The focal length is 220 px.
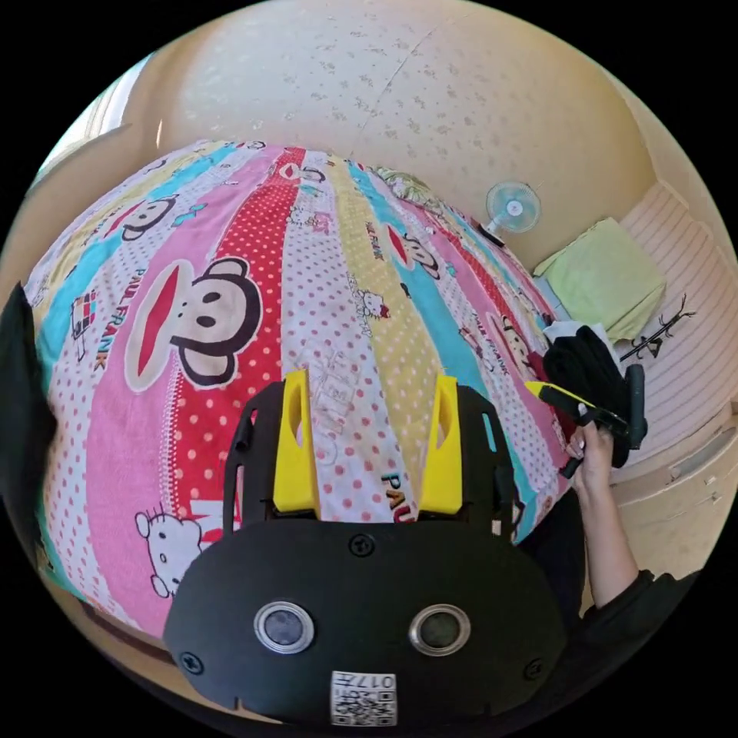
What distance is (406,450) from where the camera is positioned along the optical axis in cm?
24.1

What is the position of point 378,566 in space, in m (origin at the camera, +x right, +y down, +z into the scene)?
(0.001, 0.046, 0.041)

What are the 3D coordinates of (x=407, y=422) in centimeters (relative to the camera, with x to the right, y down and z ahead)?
(4.2, 5.5, 26.3)

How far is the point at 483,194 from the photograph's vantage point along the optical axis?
1164mm

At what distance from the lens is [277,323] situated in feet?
0.837

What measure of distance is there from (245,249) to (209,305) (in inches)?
5.52

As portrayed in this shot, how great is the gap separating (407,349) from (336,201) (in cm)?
53.6

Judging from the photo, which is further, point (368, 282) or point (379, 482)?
point (368, 282)

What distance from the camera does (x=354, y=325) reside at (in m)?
0.305

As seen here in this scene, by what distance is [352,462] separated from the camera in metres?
0.209

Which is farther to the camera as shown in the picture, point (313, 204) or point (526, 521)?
point (313, 204)

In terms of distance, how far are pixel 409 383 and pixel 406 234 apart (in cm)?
54.8

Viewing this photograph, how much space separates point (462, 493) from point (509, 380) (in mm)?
477

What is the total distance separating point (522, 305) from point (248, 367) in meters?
0.997

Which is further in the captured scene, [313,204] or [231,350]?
[313,204]

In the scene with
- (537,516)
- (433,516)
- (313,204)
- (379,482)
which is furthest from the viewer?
(313,204)

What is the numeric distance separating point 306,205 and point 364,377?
1.637ft

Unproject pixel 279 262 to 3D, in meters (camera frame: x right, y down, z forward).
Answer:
(-0.153, -0.187, 0.307)

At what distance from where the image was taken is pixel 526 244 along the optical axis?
5.081 feet

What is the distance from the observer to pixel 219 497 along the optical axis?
0.467 ft

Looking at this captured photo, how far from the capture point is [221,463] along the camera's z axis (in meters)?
0.157

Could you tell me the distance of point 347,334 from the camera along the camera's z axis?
0.292 metres

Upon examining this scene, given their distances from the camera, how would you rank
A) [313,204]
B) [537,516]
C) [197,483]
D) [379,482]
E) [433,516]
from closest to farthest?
[433,516]
[197,483]
[379,482]
[537,516]
[313,204]
